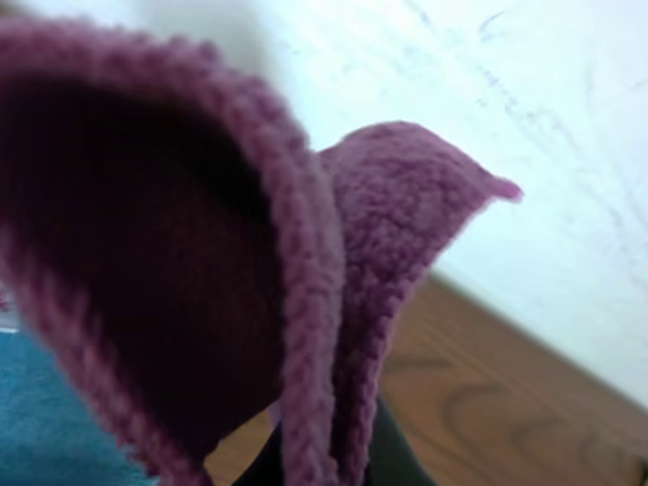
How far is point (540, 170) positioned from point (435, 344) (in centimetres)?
17.2

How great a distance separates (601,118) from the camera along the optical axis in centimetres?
25.7

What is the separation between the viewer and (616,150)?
275 mm

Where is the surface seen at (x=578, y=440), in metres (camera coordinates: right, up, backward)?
(0.294, -0.228, -0.493)

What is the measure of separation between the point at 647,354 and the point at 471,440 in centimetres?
28.6

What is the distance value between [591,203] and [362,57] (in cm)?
20.3

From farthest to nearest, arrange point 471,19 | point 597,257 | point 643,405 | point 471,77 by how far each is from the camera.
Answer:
point 643,405, point 597,257, point 471,77, point 471,19

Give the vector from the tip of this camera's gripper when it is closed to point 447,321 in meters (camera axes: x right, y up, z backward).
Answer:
(0.113, -0.039, -0.309)

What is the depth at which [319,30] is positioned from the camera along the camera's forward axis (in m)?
0.26

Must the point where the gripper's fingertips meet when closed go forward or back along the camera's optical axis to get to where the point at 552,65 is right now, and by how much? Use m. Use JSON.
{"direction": "forward", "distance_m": 0.143}

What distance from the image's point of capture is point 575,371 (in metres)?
0.53

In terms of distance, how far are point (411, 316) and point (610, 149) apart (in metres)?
0.19

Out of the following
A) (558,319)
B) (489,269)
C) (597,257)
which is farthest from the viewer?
(558,319)

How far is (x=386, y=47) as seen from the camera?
25.4 centimetres

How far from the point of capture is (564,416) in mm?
488

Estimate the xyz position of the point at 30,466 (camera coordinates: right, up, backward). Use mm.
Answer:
(-129, -98, -193)

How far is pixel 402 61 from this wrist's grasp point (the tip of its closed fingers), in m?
0.22

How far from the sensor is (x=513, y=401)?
0.44 metres

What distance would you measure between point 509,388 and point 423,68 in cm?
33.4

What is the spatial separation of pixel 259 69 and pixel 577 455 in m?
0.52

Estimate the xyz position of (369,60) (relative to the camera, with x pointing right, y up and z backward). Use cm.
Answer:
(2.7, 11.1, -26.4)

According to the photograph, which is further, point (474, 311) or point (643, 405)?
point (643, 405)

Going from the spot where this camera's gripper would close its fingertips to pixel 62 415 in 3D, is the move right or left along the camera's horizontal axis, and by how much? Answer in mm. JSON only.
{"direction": "left", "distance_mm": 121}

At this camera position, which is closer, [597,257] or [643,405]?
[597,257]

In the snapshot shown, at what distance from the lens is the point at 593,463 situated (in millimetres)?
502

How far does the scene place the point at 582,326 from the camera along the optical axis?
1.583ft

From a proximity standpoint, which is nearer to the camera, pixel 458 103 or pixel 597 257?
pixel 458 103
